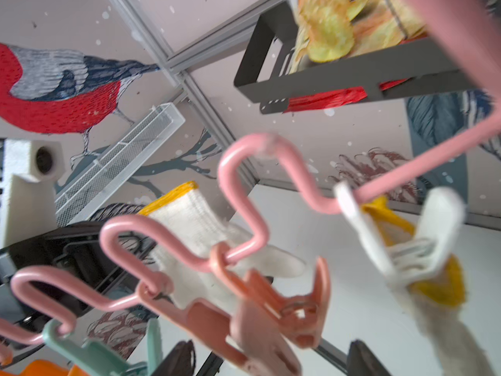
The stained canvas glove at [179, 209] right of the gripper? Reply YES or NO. NO
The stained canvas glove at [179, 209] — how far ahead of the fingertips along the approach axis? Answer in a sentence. I'd say 11.5cm.
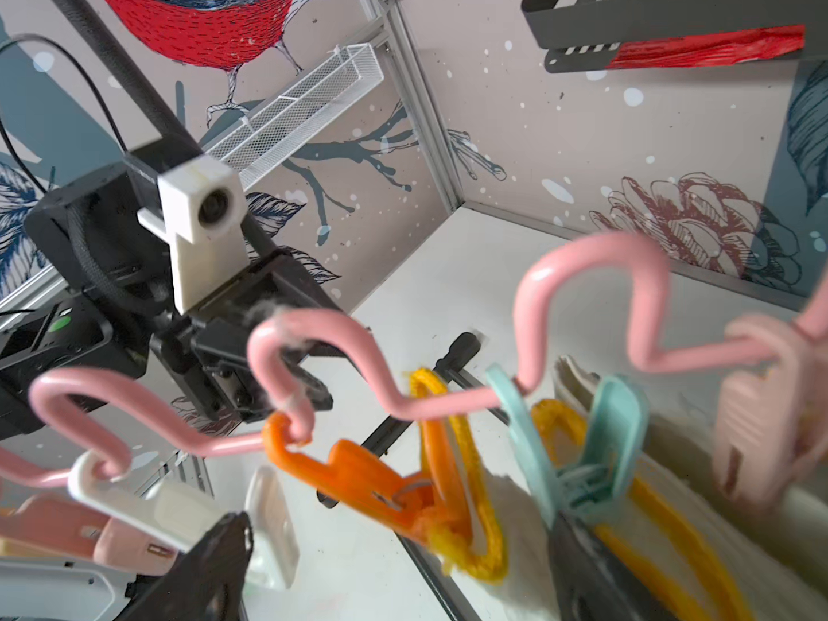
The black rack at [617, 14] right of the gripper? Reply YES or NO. YES
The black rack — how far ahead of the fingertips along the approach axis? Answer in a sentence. I'd say 27.2cm.
